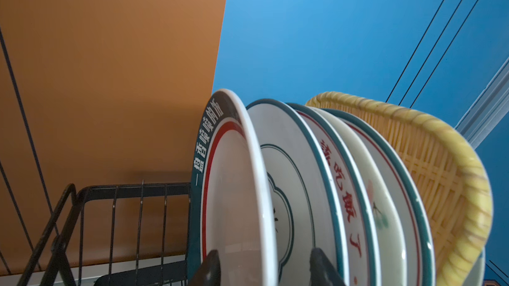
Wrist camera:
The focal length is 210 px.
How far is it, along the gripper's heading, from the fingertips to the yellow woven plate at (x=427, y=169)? 61 mm
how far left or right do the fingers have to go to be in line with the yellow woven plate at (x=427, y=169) Right by 111 mm
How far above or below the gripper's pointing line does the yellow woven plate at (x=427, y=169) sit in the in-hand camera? Up by 6 mm
